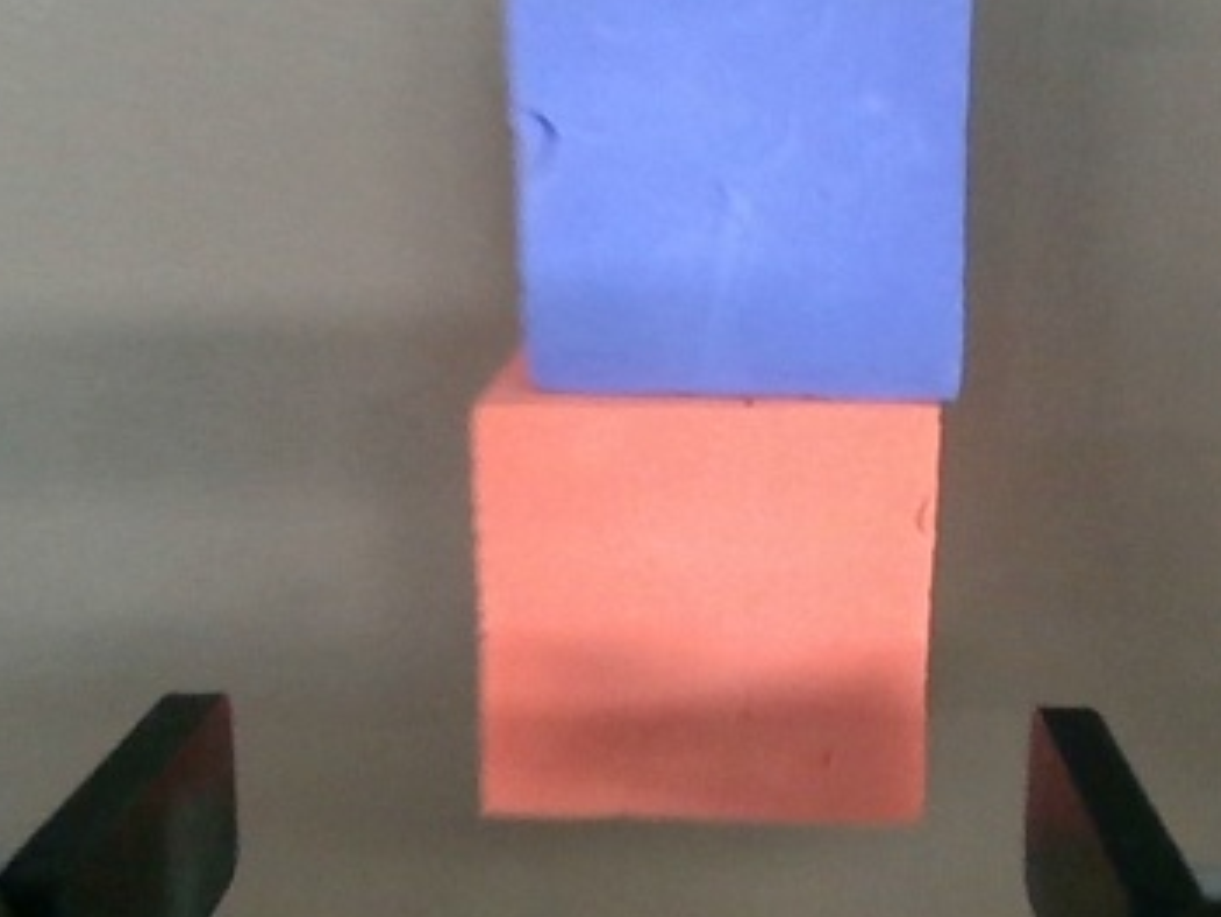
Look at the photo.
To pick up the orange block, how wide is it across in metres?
0.059
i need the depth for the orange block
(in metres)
0.178
